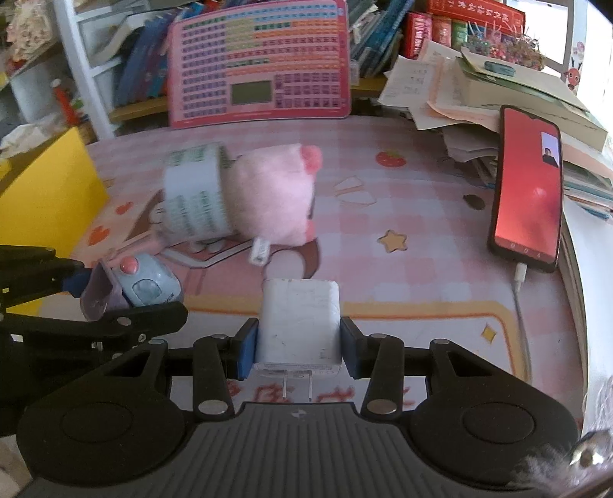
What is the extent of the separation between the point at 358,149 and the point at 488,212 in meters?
0.175

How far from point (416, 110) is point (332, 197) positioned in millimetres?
135

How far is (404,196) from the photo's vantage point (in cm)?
27.9

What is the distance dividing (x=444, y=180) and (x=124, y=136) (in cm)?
58.7

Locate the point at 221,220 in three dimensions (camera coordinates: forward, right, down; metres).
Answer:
(0.210, -0.064, -0.021)

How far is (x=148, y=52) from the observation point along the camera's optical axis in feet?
1.399

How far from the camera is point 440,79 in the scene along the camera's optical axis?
305 mm

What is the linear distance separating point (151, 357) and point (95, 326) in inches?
1.80

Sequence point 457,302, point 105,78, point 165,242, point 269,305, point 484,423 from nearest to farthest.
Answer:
point 484,423
point 269,305
point 457,302
point 165,242
point 105,78

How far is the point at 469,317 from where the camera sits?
0.606 feet

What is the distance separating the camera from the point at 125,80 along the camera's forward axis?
46.9cm

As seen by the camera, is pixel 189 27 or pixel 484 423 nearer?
pixel 484 423

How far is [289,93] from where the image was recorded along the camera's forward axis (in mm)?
403

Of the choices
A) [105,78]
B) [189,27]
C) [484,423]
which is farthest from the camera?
[105,78]

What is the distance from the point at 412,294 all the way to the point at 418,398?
0.256ft

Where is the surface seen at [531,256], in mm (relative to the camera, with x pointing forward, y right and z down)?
(191, 193, 5)

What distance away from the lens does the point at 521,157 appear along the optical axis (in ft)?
0.673

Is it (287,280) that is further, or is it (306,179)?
(306,179)

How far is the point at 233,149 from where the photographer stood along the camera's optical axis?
1.207ft

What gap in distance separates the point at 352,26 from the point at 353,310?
46.3 centimetres

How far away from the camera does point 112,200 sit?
31.8 cm

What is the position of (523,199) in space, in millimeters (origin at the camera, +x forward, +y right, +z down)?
(200, 194, -45)

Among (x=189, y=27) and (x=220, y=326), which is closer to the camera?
(x=220, y=326)
